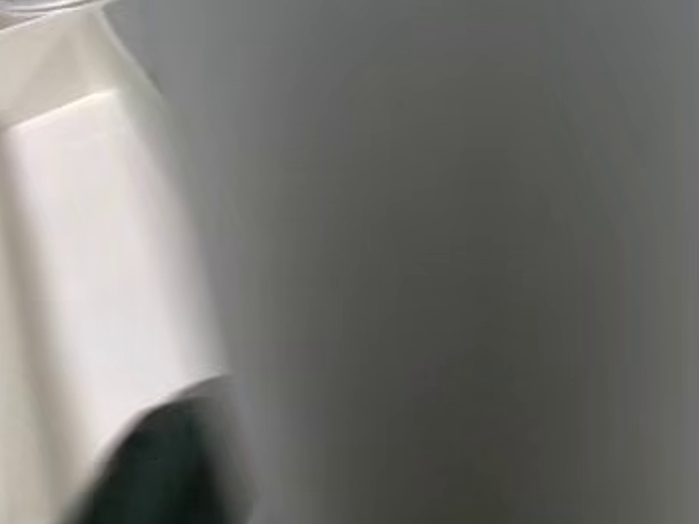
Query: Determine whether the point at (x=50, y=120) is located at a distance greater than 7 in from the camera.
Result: yes
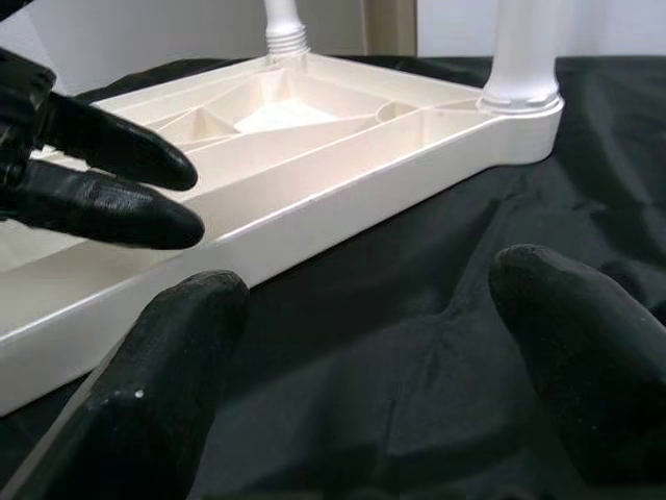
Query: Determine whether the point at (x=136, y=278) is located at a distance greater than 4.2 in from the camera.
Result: yes
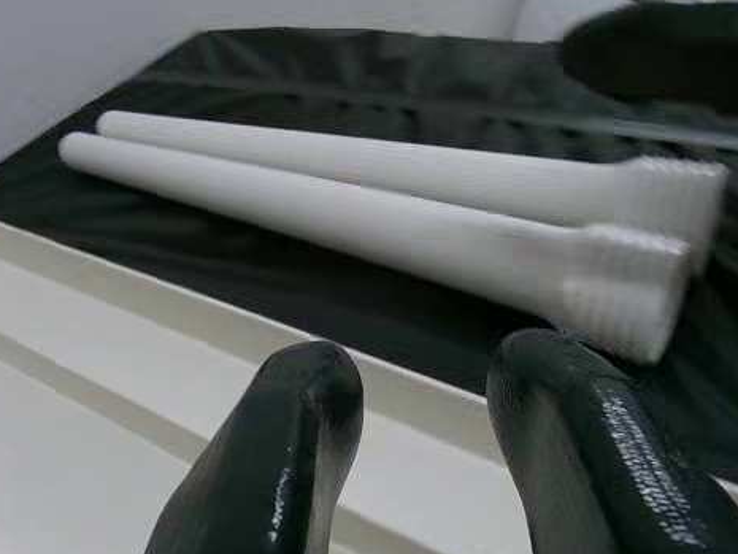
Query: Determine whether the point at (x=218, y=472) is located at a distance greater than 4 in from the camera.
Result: no
